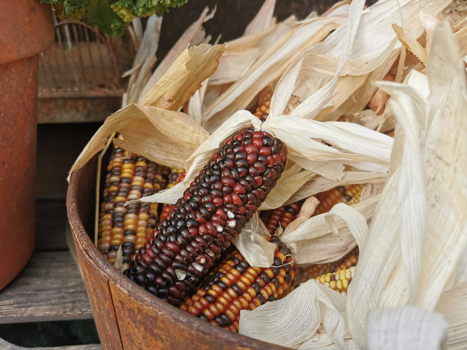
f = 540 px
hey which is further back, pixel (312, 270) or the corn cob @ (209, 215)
Pixel (312, 270).
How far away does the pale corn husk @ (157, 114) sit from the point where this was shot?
17.8in.
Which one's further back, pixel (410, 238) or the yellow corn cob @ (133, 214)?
The yellow corn cob @ (133, 214).
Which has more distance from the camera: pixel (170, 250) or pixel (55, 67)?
Pixel (55, 67).
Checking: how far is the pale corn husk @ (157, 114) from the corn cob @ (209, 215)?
4.2in.
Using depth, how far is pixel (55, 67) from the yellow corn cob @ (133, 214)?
10.0in.
